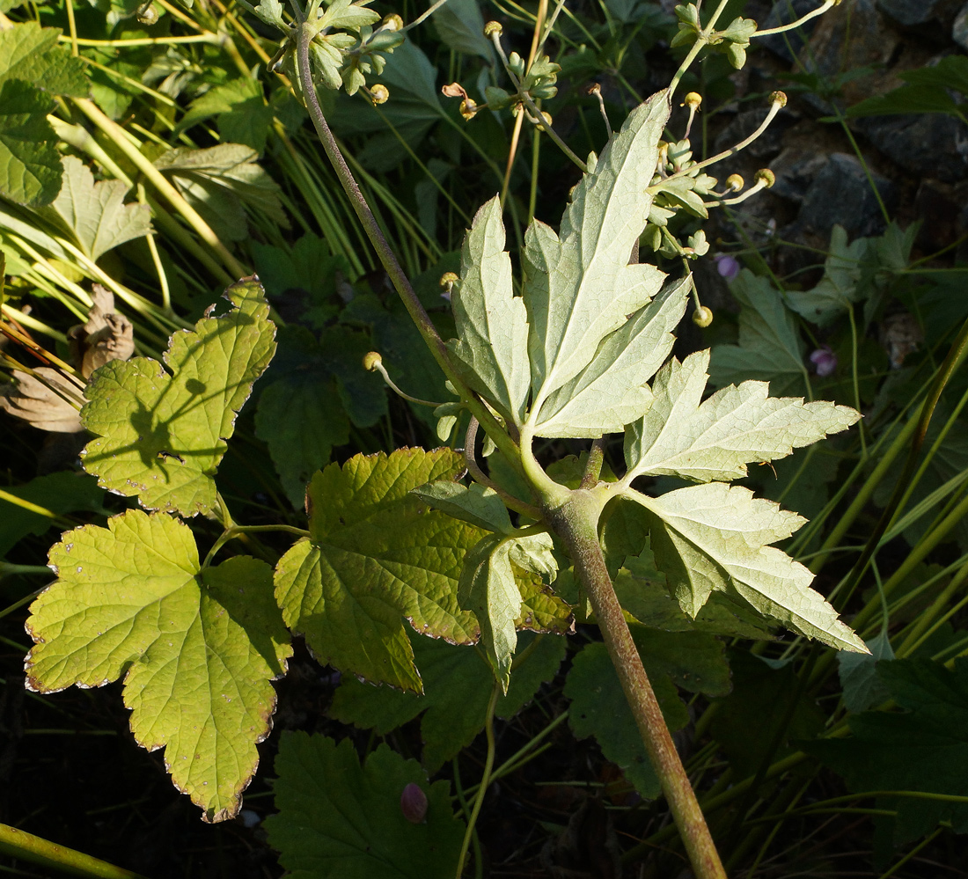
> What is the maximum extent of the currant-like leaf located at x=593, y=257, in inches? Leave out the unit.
3.2
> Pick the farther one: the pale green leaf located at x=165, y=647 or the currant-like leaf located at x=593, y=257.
pale green leaf
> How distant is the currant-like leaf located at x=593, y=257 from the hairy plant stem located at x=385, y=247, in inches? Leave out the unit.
2.2
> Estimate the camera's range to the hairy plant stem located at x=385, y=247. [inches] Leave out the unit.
11.9
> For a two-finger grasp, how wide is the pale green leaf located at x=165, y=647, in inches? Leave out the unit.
2.9
